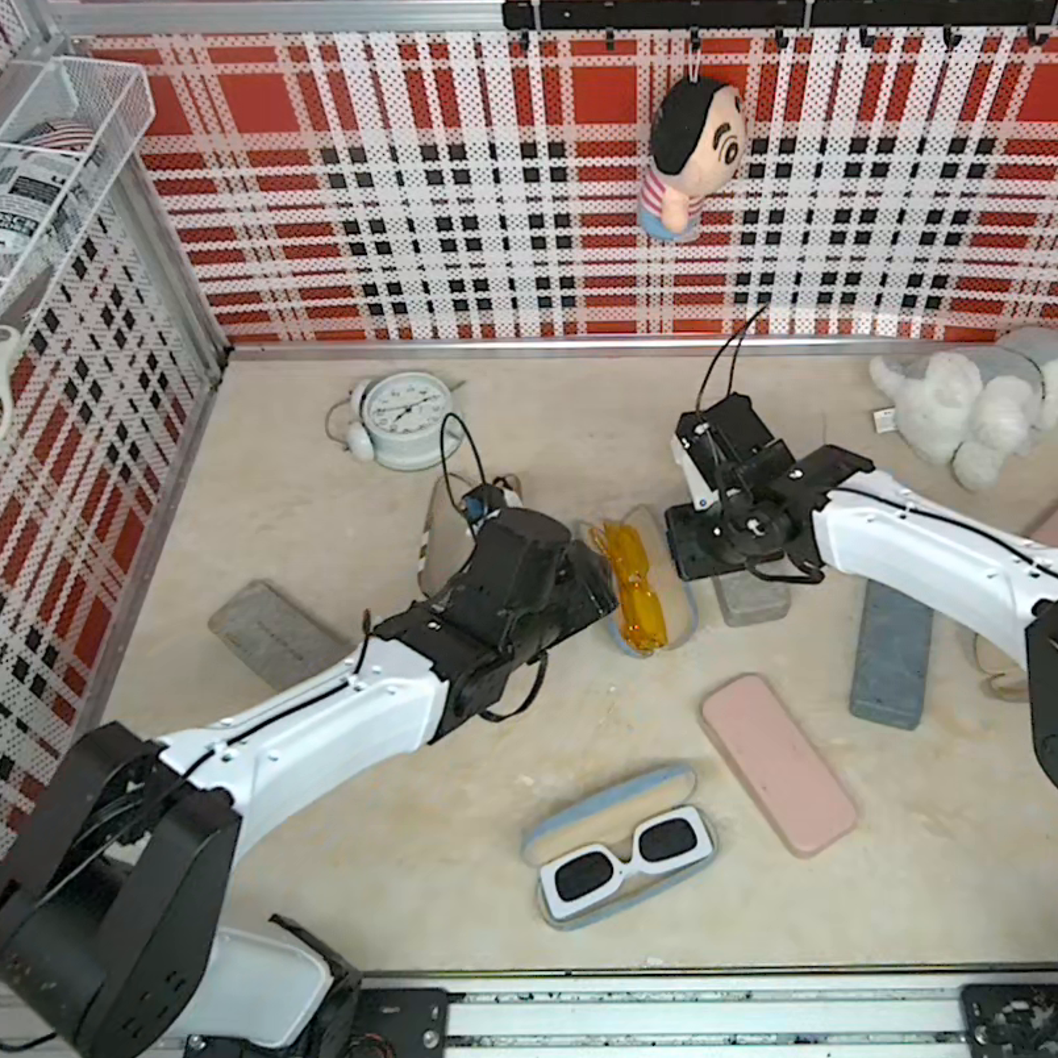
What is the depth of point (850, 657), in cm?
96.1
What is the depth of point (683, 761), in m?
0.894
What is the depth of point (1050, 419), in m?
1.113
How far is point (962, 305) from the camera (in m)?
1.250
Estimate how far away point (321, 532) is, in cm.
106.4
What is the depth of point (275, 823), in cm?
50.6
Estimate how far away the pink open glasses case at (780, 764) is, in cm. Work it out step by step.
Physical span: about 18.6 cm
Edge pixels: (718, 676), (842, 853)
Apparent span = sqrt((842 - 718)^2 + (853 - 676)^2) = 216 px
Focal length: about 960 px
Depth = focal length * physical span / apparent span = 960 * 18.6 / 216 = 82.7 cm
